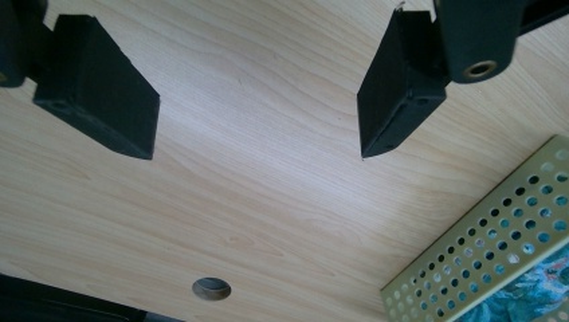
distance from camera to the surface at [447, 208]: 314 millimeters
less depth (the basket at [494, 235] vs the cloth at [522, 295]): The basket
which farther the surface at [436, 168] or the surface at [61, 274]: The surface at [61, 274]
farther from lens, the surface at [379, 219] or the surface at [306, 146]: The surface at [379, 219]
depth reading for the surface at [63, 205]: 299 millimeters
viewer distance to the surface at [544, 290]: 342 millimeters
